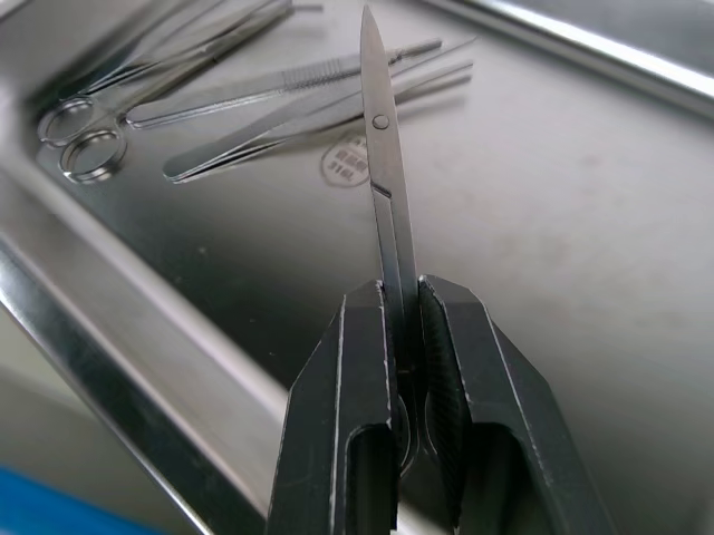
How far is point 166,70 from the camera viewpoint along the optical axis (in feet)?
0.563

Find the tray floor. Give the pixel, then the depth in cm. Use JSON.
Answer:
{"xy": [559, 223], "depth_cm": 12.6}

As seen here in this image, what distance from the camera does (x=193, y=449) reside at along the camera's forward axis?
0.320 feet

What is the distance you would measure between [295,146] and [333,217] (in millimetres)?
33

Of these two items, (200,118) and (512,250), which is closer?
(512,250)

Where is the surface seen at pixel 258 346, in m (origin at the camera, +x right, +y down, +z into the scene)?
(-0.025, 0.021, 0.112)

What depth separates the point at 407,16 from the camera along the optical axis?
176 mm

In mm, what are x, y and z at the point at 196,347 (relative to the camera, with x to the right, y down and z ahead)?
(-41, 21, 112)

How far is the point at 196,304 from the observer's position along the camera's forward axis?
11.9 cm

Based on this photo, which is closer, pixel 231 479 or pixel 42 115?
pixel 231 479

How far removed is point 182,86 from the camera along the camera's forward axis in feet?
0.548

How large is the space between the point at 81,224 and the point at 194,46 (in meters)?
0.090

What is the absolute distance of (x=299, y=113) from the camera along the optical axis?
152mm

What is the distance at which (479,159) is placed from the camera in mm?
139

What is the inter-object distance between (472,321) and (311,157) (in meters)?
0.089

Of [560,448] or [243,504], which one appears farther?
[243,504]

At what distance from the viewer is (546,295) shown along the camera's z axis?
11.5cm

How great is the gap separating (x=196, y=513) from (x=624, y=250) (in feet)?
0.414
